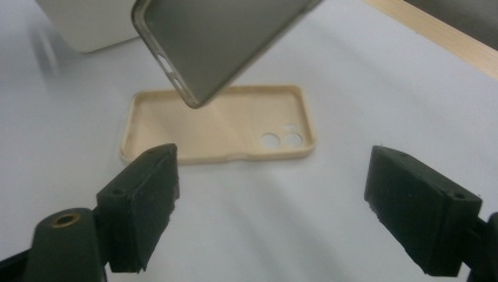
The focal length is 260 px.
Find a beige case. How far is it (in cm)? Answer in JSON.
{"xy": [217, 126], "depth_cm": 23.9}
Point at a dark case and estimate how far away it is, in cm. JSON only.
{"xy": [217, 40], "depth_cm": 15.1}
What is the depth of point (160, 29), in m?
0.168
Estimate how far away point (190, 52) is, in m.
0.163
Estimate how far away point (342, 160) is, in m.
0.222
